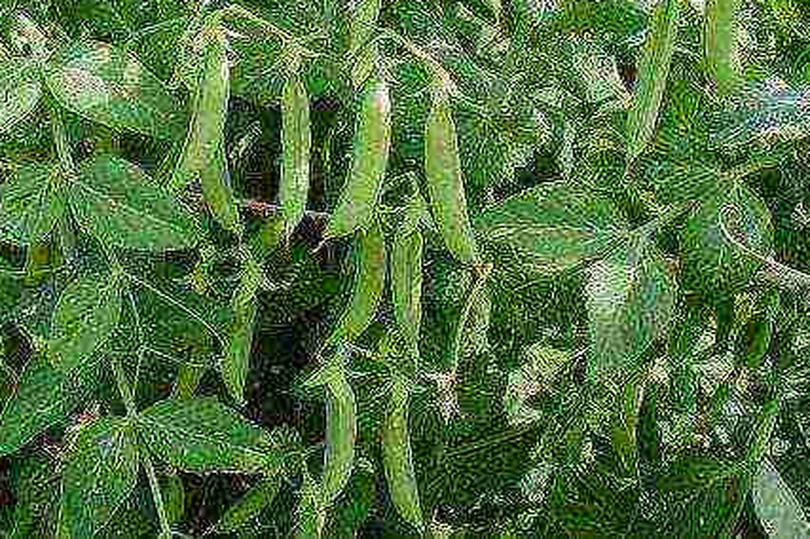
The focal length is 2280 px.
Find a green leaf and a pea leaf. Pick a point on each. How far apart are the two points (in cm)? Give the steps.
Green leaf: pixel (554, 224), depth ≈ 85.7 cm
Pea leaf: pixel (129, 207), depth ≈ 88.5 cm
Gap across the image ≈ 16.1 cm
Depth gap = 88.5 - 85.7 = 2.8 cm
Total distance = √(gap across the image² + depth gap²) = √(16.1² + 2.8²) = 16.3 cm
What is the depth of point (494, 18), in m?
0.960
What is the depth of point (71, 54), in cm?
86.5
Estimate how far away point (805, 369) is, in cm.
89.1
